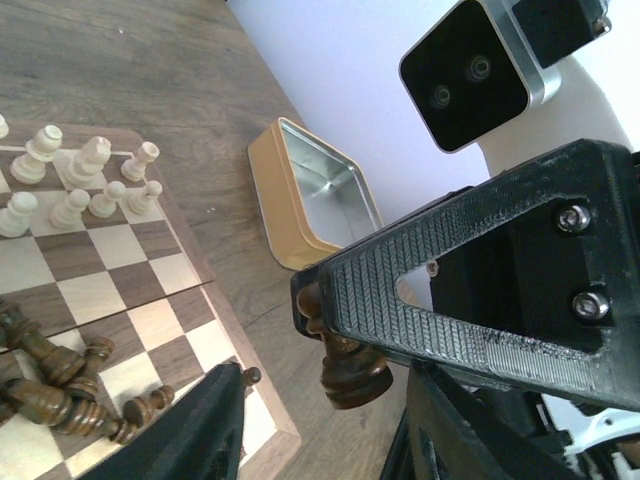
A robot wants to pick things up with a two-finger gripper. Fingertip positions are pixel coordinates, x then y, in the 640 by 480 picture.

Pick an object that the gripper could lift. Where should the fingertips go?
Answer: [[56, 159], [107, 174]]

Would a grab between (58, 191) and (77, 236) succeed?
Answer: Yes

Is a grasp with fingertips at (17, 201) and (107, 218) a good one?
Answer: No

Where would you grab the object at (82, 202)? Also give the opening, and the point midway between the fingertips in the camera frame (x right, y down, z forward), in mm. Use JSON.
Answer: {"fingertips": [[35, 196], [92, 231]], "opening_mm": 35, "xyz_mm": [-156, -17, 234]}

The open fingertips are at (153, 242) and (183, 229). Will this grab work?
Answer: No

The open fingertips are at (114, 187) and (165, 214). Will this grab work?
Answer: Yes

